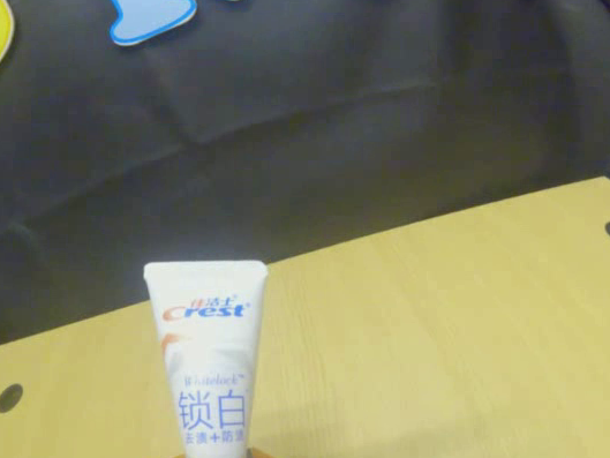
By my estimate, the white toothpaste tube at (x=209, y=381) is 3.8 inches from the camera.
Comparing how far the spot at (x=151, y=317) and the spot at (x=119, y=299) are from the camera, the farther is the spot at (x=119, y=299).
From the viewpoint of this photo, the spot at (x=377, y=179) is 19.5 inches away.
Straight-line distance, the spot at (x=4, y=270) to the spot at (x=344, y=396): 22.6 inches.
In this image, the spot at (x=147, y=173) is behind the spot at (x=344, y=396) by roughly 6.9 inches.
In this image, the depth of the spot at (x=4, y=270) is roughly 18.3 inches.
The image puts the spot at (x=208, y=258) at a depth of 20.6 inches.
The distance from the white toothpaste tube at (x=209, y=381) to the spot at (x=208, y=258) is 17.4 inches.
